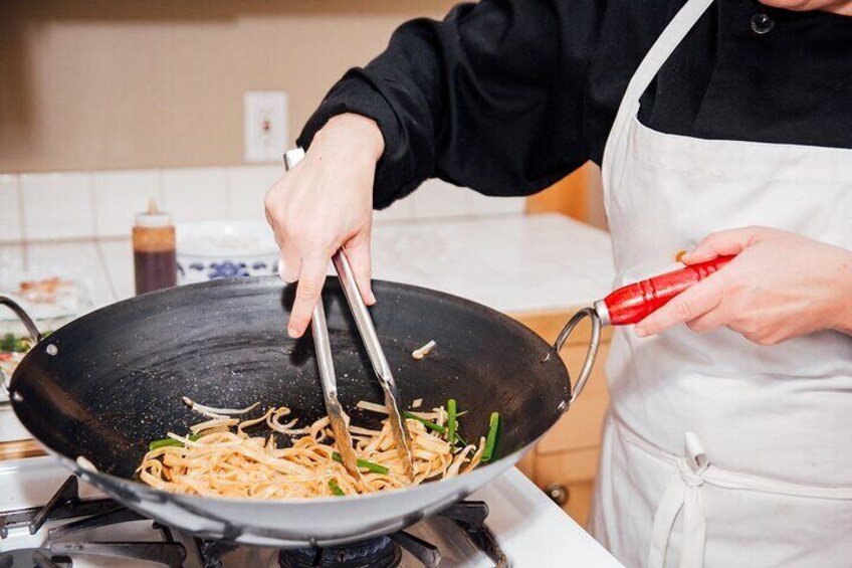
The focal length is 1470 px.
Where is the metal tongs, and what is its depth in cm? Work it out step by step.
Pixel: (372, 353)
Endpoints: (299, 148), (408, 477)
Size in the image = √((408 - 299)² + (477 - 148)²) = 347 px
Physical size ≈ 31.5 cm
Distance from the camera = focal length × physical size / size in the image = 1470 × 31.5 / 347 = 133.4 cm
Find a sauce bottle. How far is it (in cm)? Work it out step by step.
Pixel: (154, 250)
Endpoints: (153, 199), (155, 289)
Size in the image = √((155 - 153)² + (289 - 199)²) = 90 px
Physical size ≈ 11.4 cm
Distance from the camera = focal length × physical size / size in the image = 1470 × 11.4 / 90 = 186.2 cm
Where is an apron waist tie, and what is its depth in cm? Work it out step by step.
Pixel: (686, 502)
Endpoints: (662, 567), (696, 435)
Size in the image = √((696 - 662)² + (567 - 435)²) = 136 px
Physical size ≈ 13.7 cm
Distance from the camera = focal length × physical size / size in the image = 1470 × 13.7 / 136 = 148.1 cm
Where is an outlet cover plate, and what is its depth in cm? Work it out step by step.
Pixel: (265, 126)
Endpoints: (264, 161), (266, 90)
Size in the image = √((266 - 264)² + (161 - 90)²) = 71 px
Physical size ≈ 10.9 cm
Distance from the camera = focal length × physical size / size in the image = 1470 × 10.9 / 71 = 225.7 cm
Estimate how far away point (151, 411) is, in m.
1.357
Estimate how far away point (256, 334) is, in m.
1.415
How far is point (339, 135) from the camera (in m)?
1.409
